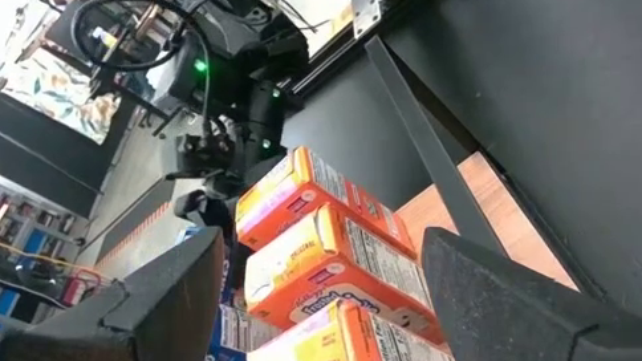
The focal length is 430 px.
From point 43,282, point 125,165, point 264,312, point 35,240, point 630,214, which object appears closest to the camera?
point 264,312

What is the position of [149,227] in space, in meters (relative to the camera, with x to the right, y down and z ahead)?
(-1.450, 0.397, 3.514)

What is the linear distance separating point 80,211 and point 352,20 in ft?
16.934

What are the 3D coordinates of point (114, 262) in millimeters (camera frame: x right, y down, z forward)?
(-1859, 735, 3728)

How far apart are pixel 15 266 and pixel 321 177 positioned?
345.7 centimetres

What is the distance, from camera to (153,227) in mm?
3422

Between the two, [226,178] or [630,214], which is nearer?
[630,214]

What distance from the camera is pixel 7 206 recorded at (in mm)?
4424

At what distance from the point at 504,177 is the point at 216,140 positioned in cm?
24.8

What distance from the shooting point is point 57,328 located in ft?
0.182

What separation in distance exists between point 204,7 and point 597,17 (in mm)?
360

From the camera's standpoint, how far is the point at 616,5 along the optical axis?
38.0cm

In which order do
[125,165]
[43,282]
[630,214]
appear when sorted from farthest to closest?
[125,165], [43,282], [630,214]

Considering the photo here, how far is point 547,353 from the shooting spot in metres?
0.066

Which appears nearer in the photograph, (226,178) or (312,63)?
(226,178)

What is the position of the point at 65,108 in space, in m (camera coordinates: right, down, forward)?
(-3.051, -0.862, 4.845)

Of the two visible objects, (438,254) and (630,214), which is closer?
(438,254)

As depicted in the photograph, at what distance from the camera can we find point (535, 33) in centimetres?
42.9

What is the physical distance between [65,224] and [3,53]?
80.41 inches

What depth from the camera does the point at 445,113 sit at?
1.088ft

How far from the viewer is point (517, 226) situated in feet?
0.981

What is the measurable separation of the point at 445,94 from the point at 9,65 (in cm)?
550.6

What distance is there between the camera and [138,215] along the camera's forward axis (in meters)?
3.898
